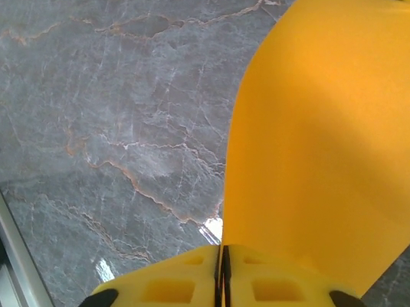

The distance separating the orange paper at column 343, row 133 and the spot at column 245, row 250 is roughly 0.07 metres.
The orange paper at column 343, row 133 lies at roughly 0.12 metres from the camera.
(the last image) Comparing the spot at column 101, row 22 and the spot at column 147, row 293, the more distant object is the spot at column 101, row 22.
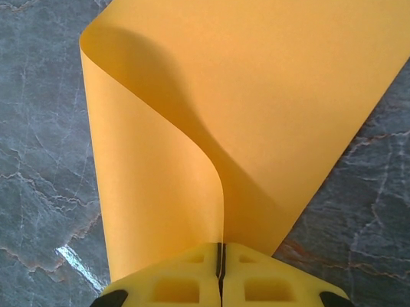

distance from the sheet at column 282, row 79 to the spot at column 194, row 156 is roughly 0.04 metres
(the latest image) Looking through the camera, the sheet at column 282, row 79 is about 0.08 metres away.
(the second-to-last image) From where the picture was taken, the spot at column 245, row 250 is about 0.08 metres away.
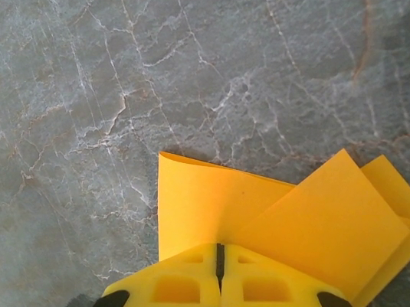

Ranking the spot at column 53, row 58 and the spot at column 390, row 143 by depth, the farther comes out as the spot at column 53, row 58.
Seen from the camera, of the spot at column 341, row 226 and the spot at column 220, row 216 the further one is the spot at column 220, row 216.
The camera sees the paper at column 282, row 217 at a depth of 0.08 metres.
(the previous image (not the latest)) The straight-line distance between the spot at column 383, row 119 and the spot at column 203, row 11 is 0.06 metres.
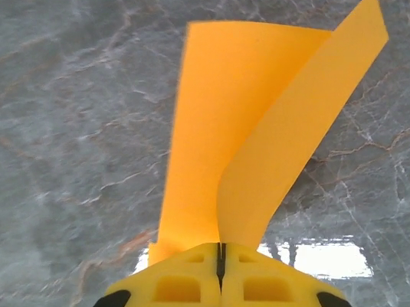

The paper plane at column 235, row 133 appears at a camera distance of 0.13 metres.
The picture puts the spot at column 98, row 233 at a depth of 0.15 metres.
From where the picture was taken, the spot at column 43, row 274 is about 0.16 metres away.
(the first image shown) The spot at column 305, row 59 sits 0.13 metres from the camera.
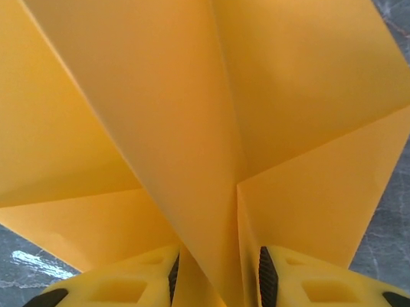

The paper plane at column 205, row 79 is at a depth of 0.09 metres.
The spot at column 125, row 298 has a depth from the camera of 0.07 metres.
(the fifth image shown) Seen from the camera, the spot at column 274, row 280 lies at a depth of 0.07 metres.
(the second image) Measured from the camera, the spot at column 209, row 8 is 0.09 metres away.
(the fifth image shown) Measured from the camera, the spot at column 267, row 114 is 0.09 metres away.
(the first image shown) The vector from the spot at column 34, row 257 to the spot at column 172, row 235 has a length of 0.14 metres.
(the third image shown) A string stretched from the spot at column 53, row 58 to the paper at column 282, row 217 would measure 0.12 metres.
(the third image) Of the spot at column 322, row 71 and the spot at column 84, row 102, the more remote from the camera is the spot at column 84, row 102.
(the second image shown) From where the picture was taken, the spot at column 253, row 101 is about 0.09 metres away.
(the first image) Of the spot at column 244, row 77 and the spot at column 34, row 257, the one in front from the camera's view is the spot at column 244, row 77.
